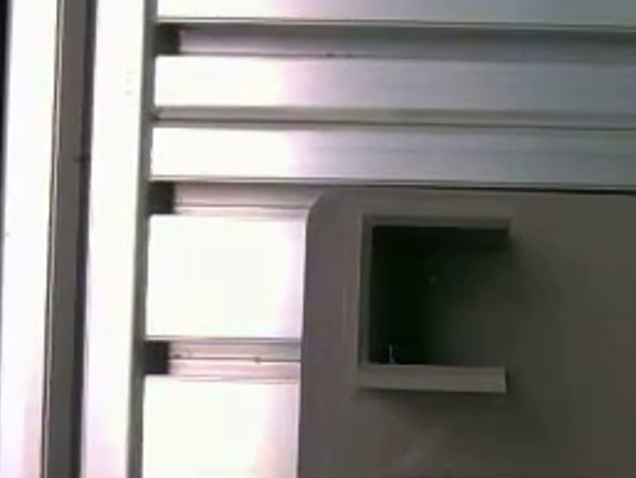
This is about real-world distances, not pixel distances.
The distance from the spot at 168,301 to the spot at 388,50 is 8 centimetres.
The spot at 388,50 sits 25 centimetres from the camera.
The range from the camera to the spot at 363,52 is 25 centimetres.
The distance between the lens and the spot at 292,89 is 25 centimetres.
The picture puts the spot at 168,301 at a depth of 25 centimetres.
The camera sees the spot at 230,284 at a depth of 25 centimetres.
